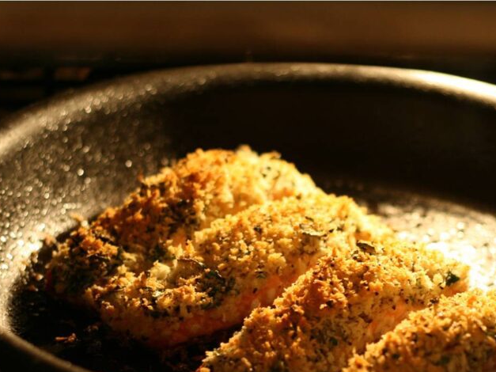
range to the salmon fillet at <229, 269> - 459 mm.
